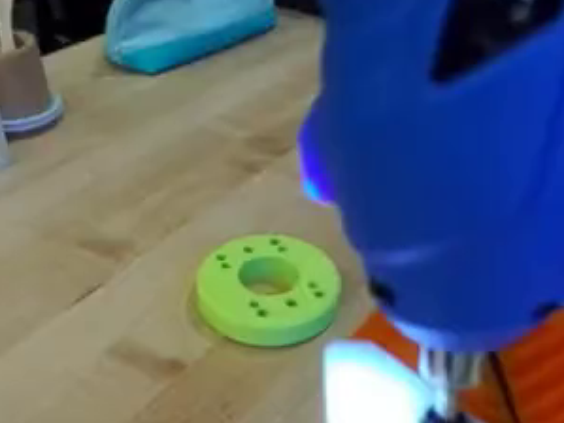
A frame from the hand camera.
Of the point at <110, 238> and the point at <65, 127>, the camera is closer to the point at <110, 238>.
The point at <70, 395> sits 14.2 inches from the camera.
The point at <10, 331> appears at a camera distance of 15.7 inches.
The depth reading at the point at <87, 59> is 28.9 inches.
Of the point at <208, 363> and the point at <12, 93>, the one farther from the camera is the point at <12, 93>.
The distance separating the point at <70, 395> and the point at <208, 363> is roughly 3.0 inches.
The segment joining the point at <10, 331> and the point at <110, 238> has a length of 4.0 inches.
